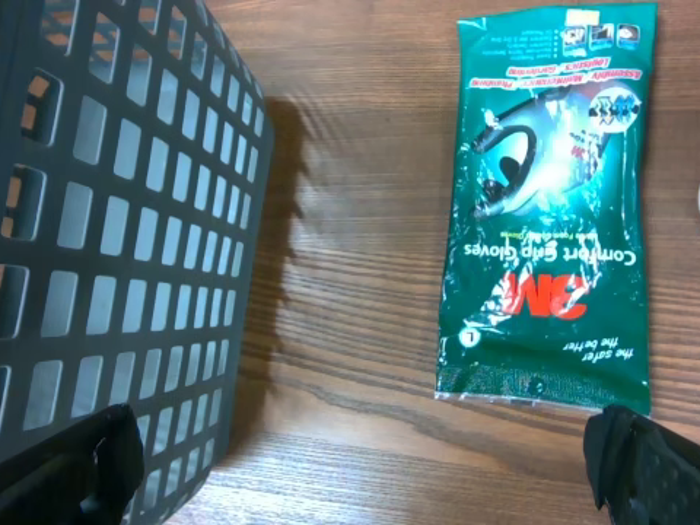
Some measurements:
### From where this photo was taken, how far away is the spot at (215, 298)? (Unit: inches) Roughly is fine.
13

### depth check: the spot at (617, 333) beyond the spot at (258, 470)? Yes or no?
no

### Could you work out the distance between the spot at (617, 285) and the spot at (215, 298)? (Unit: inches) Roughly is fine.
11

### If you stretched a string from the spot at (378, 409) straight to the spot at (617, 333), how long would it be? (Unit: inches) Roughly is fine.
7

